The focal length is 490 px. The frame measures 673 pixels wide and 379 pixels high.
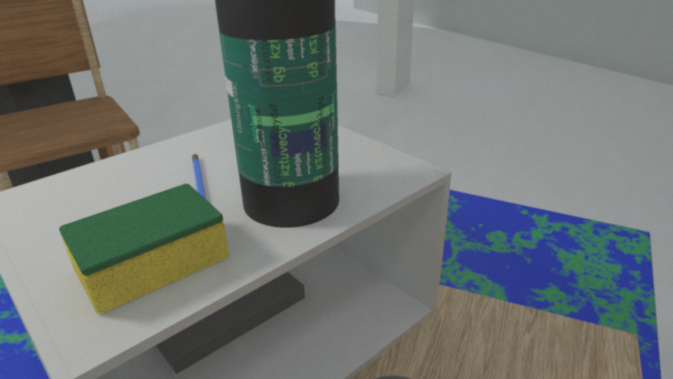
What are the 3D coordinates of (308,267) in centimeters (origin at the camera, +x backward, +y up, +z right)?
(-65.1, -10.2, -3.7)

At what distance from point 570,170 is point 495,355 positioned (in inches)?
75.08

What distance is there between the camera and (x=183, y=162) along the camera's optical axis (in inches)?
20.68

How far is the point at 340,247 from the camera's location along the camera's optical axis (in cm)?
67.8

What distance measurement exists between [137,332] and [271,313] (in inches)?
10.33

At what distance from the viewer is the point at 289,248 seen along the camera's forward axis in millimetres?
391

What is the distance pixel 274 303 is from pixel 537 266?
35.1 centimetres

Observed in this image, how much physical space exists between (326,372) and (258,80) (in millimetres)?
309

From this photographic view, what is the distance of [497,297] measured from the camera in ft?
1.993

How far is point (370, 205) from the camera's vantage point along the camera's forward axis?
443mm

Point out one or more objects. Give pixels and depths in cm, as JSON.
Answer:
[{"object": "sponge", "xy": [144, 245], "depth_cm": 33.1}]

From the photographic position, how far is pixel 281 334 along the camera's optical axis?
0.551 metres

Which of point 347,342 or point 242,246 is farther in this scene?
point 347,342

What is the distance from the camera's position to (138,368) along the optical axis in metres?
0.515

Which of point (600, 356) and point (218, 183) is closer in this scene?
point (218, 183)

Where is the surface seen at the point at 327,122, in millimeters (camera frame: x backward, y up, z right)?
(-387, 53, -7)

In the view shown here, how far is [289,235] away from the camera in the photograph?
406 millimetres

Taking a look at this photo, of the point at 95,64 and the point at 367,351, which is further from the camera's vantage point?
the point at 95,64
